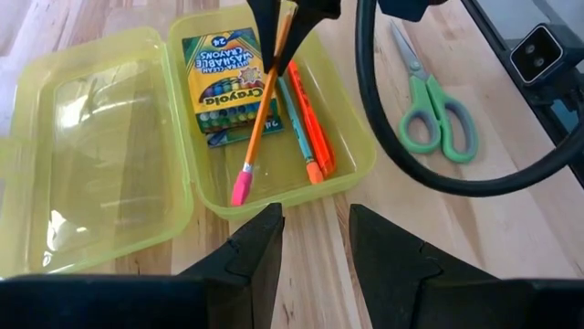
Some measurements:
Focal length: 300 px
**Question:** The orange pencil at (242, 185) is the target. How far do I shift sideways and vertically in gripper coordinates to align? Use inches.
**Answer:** Left: 1.9in, then down: 1.3in.

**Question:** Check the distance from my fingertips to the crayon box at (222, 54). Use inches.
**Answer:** 8.9in.

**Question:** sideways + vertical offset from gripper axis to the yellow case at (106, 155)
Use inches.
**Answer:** Left: 6.8in, then down: 0.9in.

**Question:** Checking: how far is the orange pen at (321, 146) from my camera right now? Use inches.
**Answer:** 10.0in.

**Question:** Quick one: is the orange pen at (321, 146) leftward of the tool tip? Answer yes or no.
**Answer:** No.

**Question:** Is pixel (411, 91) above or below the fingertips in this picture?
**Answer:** Above.

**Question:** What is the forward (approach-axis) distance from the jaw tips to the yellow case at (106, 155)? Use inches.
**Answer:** 5.7in.

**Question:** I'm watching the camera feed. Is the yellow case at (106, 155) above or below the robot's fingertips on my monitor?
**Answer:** Above.

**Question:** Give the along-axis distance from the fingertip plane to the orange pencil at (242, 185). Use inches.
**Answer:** 4.2in.

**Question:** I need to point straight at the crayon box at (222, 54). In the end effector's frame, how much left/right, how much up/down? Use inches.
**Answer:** Left: 3.1in, then up: 2.4in.

